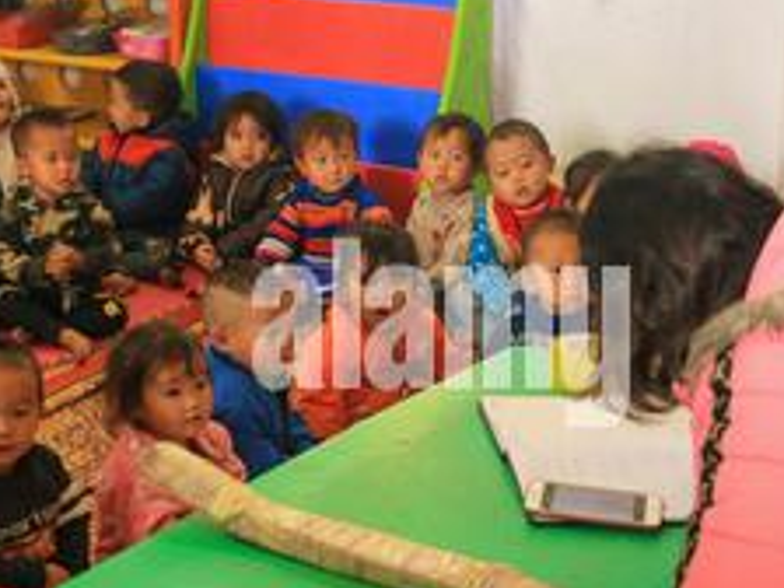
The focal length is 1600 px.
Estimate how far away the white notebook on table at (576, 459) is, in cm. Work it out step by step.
Endpoints: (491, 434), (696, 454)
Physical span ≈ 26.0 cm
Apparent span = √((696 − 491)² + (454 − 434)²) = 206 px
Depth = focal length × physical span / apparent span = 1600 × 26.0 / 206 = 201.9 cm
